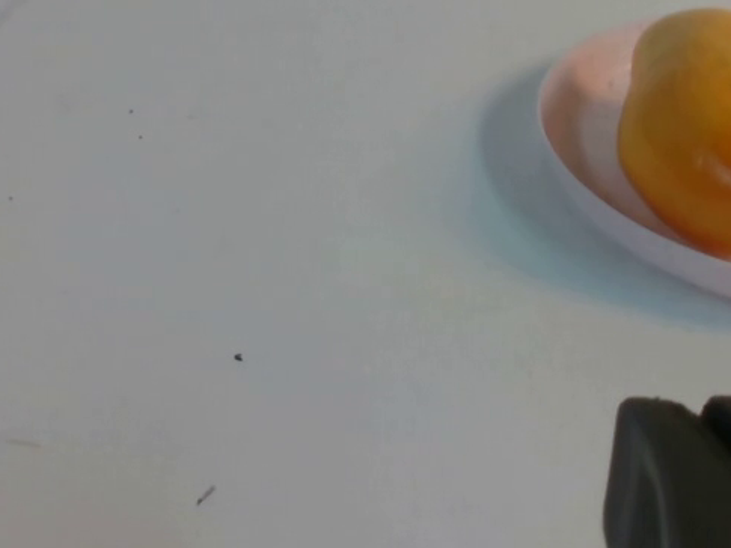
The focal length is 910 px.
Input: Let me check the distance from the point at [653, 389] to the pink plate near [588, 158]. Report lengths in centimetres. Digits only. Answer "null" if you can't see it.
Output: 12
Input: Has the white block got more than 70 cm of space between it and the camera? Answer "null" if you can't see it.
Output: null
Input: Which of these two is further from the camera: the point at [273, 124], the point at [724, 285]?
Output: point at [273, 124]
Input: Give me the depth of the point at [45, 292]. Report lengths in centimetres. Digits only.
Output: 32
